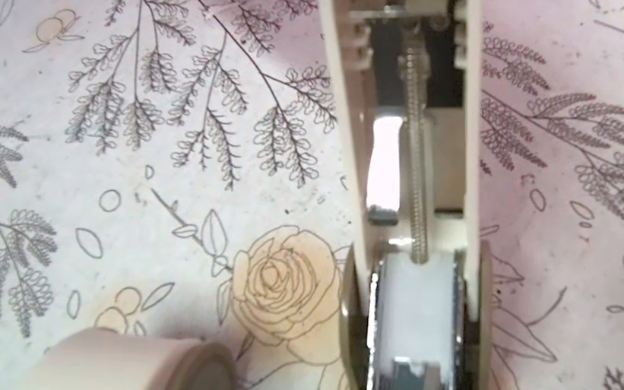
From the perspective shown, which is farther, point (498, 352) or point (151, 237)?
point (151, 237)

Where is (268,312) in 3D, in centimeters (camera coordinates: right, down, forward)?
(-0.9, 2.5, 12.2)

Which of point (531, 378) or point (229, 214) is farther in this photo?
point (229, 214)

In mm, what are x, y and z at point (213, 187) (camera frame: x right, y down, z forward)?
(-24, -2, 141)

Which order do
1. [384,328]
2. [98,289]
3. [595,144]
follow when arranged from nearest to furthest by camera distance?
1. [384,328]
2. [595,144]
3. [98,289]

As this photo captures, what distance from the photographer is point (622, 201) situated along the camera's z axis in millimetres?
108

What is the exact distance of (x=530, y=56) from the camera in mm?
132

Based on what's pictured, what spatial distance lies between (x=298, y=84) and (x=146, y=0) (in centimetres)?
6.5

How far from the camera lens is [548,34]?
133 mm

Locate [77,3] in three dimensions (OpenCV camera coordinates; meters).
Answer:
(-0.075, -0.059, 0.186)

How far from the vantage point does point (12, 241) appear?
0.493ft

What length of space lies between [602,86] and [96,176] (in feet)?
0.45

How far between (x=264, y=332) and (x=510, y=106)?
0.264 feet

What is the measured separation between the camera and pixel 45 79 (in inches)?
6.84

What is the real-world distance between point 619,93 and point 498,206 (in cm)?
4.4

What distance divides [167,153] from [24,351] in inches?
2.17

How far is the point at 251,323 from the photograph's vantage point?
12.2 centimetres

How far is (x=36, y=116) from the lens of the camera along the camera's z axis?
0.17 m

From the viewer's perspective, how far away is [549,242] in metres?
0.11

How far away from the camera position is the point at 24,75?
0.18 meters

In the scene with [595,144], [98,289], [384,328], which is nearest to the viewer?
[384,328]

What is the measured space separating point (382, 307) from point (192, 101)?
0.298 feet

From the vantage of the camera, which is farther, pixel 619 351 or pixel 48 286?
pixel 48 286
